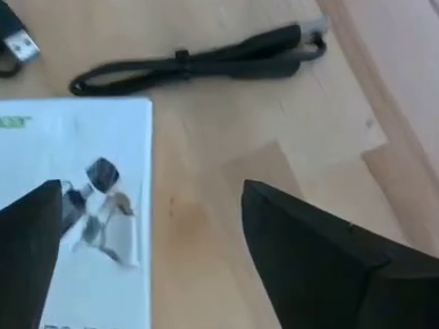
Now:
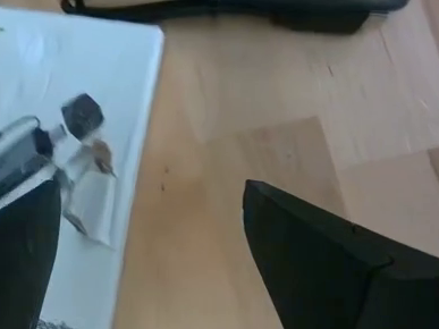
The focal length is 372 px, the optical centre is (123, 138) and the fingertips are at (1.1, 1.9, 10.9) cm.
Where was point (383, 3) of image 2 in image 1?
[308, 55]
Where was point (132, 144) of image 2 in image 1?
[143, 189]
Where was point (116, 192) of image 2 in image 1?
[138, 227]
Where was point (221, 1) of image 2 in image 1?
[191, 70]
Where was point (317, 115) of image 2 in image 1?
[276, 140]
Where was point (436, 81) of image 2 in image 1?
[357, 101]
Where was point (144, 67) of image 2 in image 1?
[142, 130]
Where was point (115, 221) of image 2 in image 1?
[141, 248]
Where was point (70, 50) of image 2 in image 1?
[84, 126]
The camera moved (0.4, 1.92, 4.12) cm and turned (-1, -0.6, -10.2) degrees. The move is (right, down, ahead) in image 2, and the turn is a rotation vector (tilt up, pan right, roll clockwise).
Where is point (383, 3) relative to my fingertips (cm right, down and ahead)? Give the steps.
In image 1: (308, 55)
Lens distortion: small
Without the rotation = (308, 55) rotated by (1, 0.6, 10.2) degrees = (326, 83)
Parallax in y = 83 - 3 = 80 px
Pixels from centre = 83 - 138 = -55 px
Depth = (focal length · move down - pixels from centre · move ahead) / parallax = (372 · 1.92 - (-55) · 4.12) / 80 = (714.24 - (-226.6)) / 80 = 940.84 / 80 = 11.8 cm
Right of the camera ≈ 8.4 cm
Down from the camera ≈ -4.3 cm
Offset = (right, down, depth) - fingertips = (8.4, -4.3, 11.8) - (1.1, 1.9, 10.9) = (7.3, -6.2, 0.9) cm
Between the fingers? no
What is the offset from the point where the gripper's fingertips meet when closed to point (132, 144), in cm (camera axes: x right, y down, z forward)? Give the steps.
In image 1: (143, 189)
Lens distortion: small
Without the rotation = (143, 189) rotated by (1, 0.6, 10.2) degrees = (138, 186)
Parallax in y = 186 - 144 = 42 px
Pixels from centre = 186 - 138 = 48 px
Depth = (focal length · move down - pixels from centre · move ahead) / parallax = (372 · 1.92 - 48 · 4.12) / 42 = (714.24 - 197.76) / 42 = 516.48 / 42 = 12.3 cm
Right of the camera = (x - centre x) · depth / focal length = (132 - 123) · 12.3 / 372 = 0.3 cm
Down from the camera = (y - centre y) · depth / focal length = (144 - 138) · 12.3 / 372 = 0.2 cm
Offset = (right, down, depth) - fingertips = (0.3, 0.2, 12.3) - (1.1, 1.9, 10.9) = (-0.8, -1.7, 1.4) cm
Between the fingers? no
